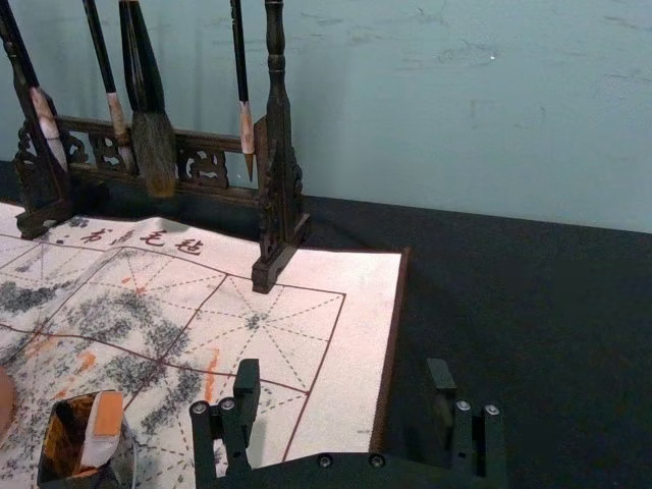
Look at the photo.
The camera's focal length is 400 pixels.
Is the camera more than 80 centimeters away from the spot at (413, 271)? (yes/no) no
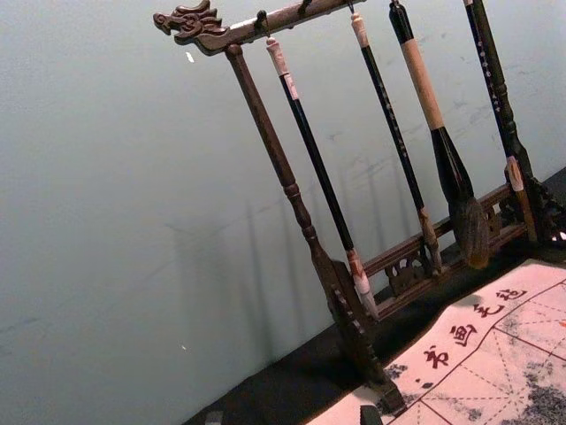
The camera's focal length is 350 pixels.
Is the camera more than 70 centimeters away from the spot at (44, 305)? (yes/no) no
